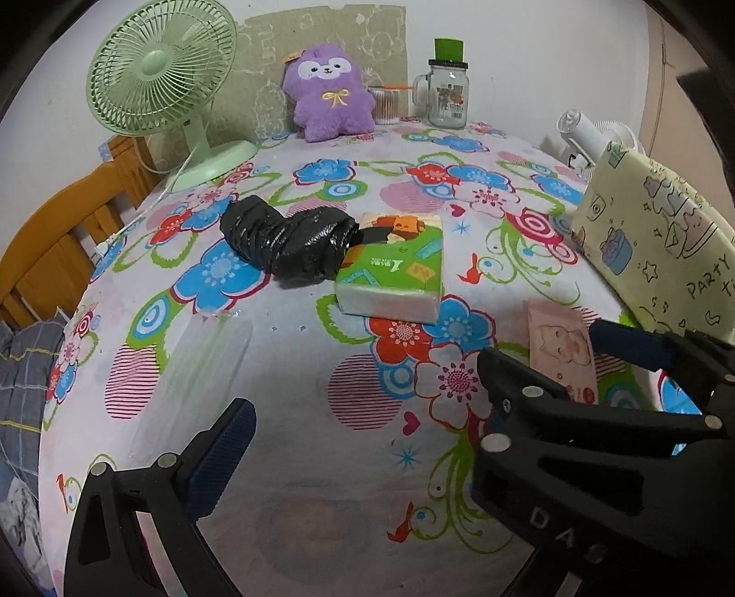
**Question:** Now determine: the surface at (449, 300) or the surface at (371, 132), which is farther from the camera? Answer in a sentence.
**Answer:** Looking at the surface at (449, 300) and the surface at (371, 132), the one further back is the surface at (371, 132).

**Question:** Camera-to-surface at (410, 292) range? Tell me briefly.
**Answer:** The camera depth at the surface at (410, 292) is 13.2 cm.

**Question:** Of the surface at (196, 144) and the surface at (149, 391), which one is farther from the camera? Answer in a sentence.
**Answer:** Looking at the surface at (149, 391) and the surface at (196, 144), the one further back is the surface at (196, 144).

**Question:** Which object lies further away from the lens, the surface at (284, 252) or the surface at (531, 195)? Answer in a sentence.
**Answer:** In this photo, of the surface at (284, 252) and the surface at (531, 195), the more distant one is the surface at (531, 195).

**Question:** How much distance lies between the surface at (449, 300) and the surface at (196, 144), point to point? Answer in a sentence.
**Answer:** A straight line from the surface at (449, 300) to the surface at (196, 144) would be 45.0 cm long.

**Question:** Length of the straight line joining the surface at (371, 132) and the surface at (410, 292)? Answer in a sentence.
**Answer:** The 3D distance between the surface at (371, 132) and the surface at (410, 292) comes to 40.1 cm.

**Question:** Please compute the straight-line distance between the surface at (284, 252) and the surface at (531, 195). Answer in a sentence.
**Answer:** Going straight from the surface at (284, 252) to the surface at (531, 195) covers 25.5 cm.

